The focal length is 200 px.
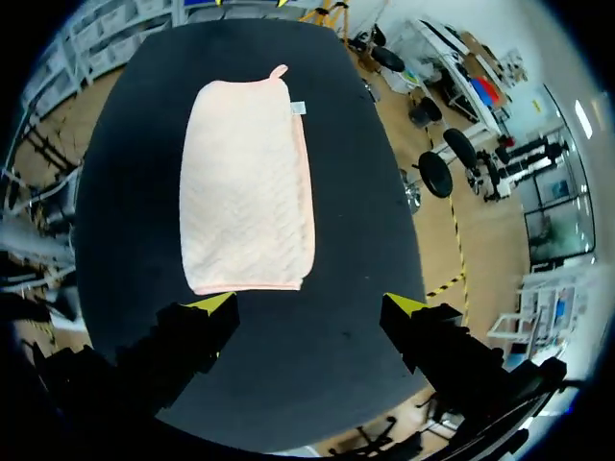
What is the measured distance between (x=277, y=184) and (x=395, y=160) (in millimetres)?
276

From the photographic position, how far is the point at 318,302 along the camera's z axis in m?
0.298

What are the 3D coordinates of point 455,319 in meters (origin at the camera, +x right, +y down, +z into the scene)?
(0.059, 0.037, 0.062)

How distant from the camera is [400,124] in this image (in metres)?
1.361

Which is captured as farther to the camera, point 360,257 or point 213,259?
point 360,257

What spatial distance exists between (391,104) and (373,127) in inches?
54.57

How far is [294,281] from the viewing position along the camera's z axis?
10.18 inches

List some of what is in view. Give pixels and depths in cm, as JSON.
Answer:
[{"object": "towel", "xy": [248, 183], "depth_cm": 27.1}]

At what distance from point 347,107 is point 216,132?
294 mm

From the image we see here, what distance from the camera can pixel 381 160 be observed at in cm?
39.0

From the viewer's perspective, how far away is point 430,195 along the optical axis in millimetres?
1331

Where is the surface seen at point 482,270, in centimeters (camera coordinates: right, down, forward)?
(163.8, 40.0, 139.9)

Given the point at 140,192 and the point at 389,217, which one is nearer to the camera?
the point at 140,192

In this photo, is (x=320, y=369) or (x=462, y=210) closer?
(x=320, y=369)

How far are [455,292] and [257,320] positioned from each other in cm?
159.6

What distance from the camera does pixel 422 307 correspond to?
79 millimetres

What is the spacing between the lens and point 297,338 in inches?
10.89

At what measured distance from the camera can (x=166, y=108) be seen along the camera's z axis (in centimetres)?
27.8
